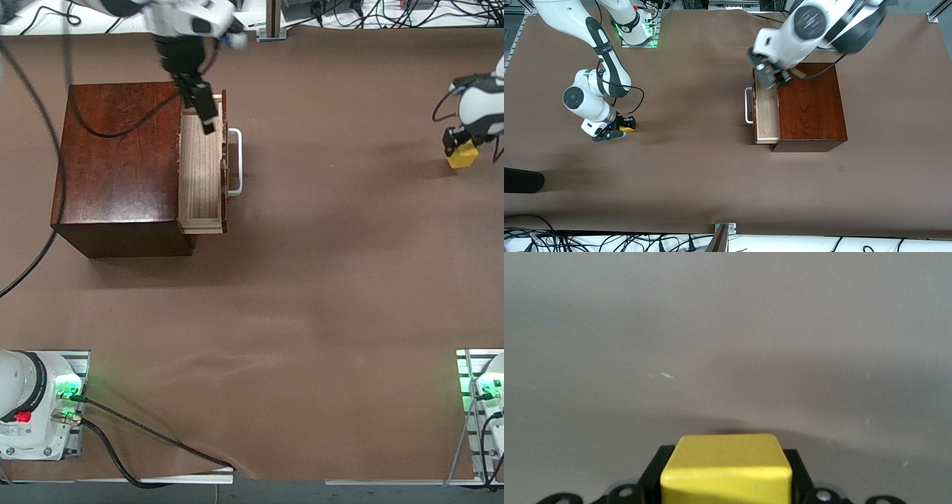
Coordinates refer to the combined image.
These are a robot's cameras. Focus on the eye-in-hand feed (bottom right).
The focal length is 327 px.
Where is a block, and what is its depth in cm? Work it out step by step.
Location: (724, 484)
Edge pixels: (661, 491), (790, 491)
Apparent size = 790 - 661 = 129 px
True size: about 4.9 cm
Distance = focal length * true size / apparent size = 327 * 4.9 / 129 = 12.4 cm
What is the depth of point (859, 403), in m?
0.19
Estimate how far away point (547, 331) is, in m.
0.19
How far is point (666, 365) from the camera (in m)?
0.19
